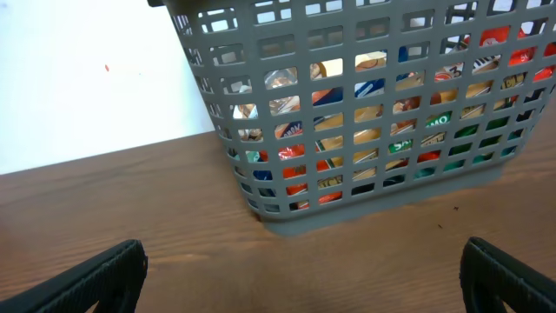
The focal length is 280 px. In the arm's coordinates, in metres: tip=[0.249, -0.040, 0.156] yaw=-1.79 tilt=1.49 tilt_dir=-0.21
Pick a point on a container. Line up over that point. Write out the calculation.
Container: pixel (365, 113)
Where the gripper would land: below the picture
Offset right in the picture ≈ 0.073 m
Offset up in the picture ≈ 0.173 m
Picture right, in the arm's axes = (cos(yaw), sin(yaw)) = (cos(-1.79), sin(-1.79)) = (-0.217, -0.976)
Picture up, in the arm's axes = (-sin(yaw), cos(yaw)) = (0.976, -0.217)
Move = offset right · picture right + offset up · picture up = 0.073 · (-0.217, -0.976) + 0.173 · (0.976, -0.217) = (0.153, -0.109) m
Target = tip + move = (0.249, -0.040) + (0.153, -0.109) = (0.402, -0.149) m
Distance to move = √(0.153² + (-0.109)²) = 0.188 m
Lined up before the move (within 0.02 m)? 0.188 ≥ 0.02, so no
